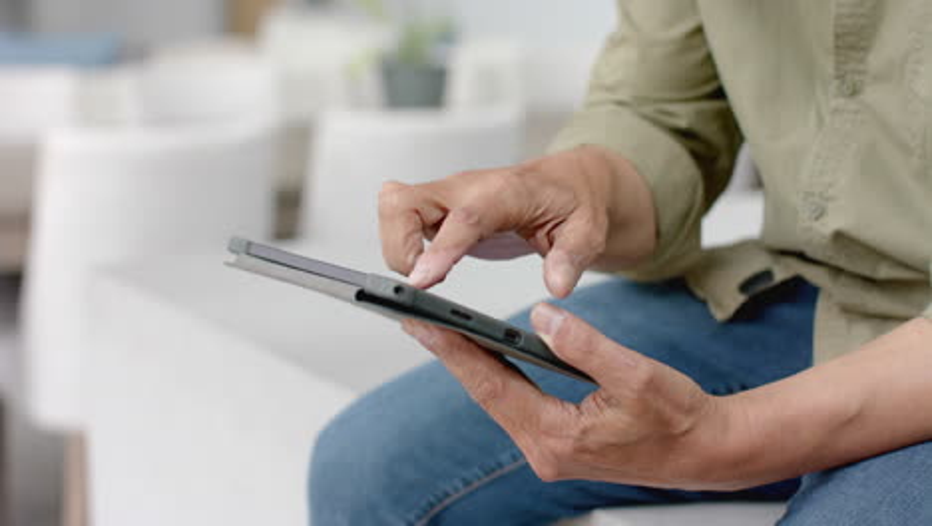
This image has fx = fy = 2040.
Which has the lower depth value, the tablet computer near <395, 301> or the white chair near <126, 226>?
The tablet computer.
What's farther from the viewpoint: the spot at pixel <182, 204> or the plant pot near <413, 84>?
The plant pot near <413, 84>.
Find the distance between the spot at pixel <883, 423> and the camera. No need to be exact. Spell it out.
One hundred fifteen centimetres.
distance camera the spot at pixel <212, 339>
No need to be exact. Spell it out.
One hundred seventy-six centimetres.
